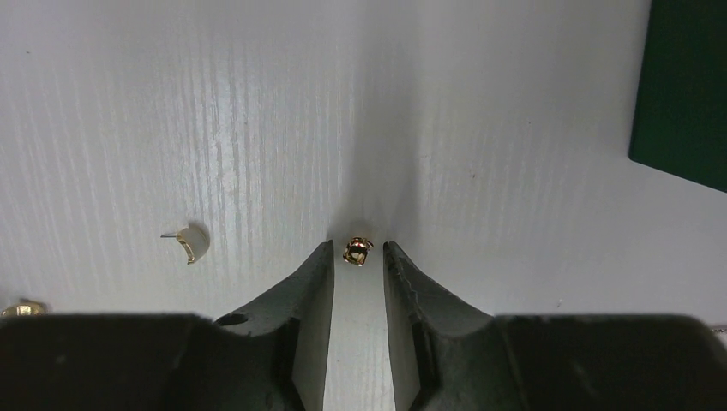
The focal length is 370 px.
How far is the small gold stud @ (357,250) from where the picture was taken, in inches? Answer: about 5.9 inches
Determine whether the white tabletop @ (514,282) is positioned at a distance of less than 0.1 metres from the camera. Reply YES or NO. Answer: NO
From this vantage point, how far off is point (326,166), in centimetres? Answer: about 13.9 centimetres
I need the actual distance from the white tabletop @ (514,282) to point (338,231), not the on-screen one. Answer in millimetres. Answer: about 80 millimetres
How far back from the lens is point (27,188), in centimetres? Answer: about 14.0 centimetres
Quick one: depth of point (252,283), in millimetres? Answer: about 158 millimetres
